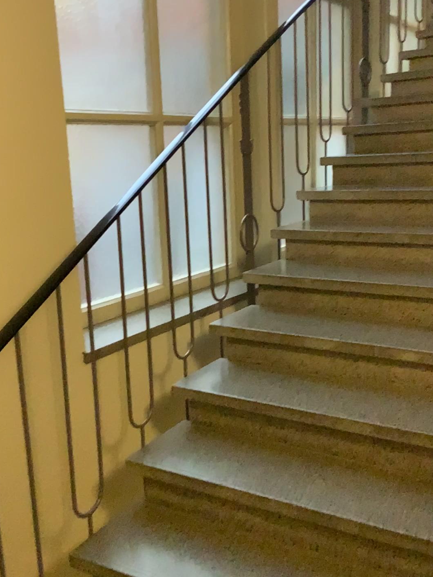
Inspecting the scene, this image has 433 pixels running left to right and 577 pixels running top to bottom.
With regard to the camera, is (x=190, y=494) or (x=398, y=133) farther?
(x=398, y=133)

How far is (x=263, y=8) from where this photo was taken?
346 centimetres

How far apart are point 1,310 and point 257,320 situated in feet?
3.63

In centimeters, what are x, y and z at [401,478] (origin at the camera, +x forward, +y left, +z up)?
(208, -58, -60)

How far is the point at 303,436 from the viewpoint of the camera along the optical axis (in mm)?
2322

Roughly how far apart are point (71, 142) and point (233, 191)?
0.79 metres

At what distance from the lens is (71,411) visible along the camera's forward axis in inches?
95.6

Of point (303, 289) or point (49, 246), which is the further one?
point (303, 289)

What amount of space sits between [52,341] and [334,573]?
1.16m

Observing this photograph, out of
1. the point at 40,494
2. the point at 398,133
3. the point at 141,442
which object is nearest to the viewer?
the point at 40,494

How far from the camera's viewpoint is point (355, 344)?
2.47 meters

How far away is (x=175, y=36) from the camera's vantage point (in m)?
3.40

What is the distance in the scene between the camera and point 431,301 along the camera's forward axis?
8.59 ft

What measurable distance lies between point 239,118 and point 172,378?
1251 mm

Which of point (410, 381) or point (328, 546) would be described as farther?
point (410, 381)

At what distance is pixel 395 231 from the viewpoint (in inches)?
123

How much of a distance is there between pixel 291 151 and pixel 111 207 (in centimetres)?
123

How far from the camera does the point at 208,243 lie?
300 cm

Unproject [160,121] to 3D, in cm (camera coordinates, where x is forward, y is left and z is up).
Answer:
(309, 27, 80)

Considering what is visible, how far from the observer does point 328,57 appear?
4212 mm

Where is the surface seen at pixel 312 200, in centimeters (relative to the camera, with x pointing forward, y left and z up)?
(353, -52, 48)

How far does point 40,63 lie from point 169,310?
107 centimetres

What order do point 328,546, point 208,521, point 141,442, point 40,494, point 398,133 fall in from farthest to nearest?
point 398,133, point 141,442, point 40,494, point 208,521, point 328,546
